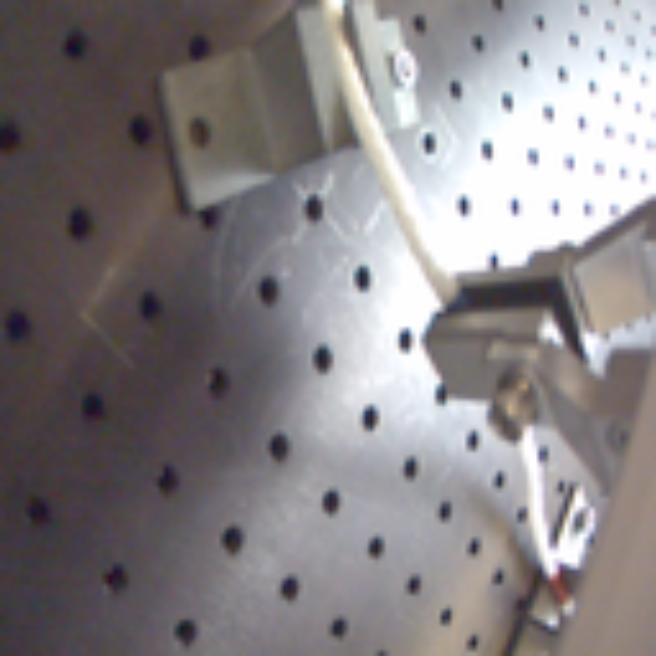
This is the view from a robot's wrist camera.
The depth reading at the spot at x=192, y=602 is 14.0 cm.
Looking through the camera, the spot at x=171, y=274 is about 13.5 cm away.
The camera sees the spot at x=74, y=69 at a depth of 11.7 cm.
